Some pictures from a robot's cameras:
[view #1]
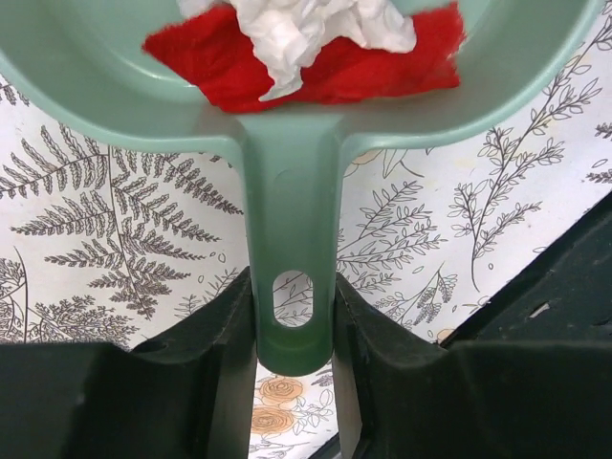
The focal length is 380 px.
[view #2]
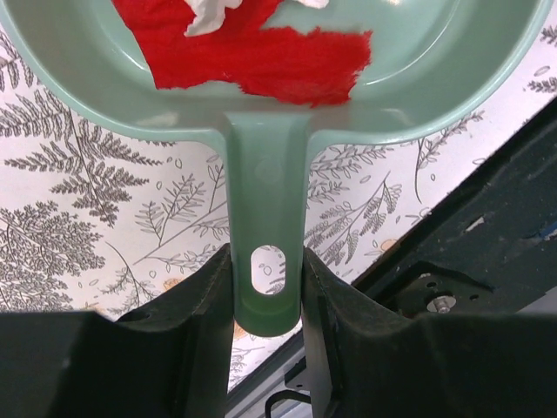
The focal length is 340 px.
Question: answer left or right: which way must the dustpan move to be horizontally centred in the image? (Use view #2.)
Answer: left

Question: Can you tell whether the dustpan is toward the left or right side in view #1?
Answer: left

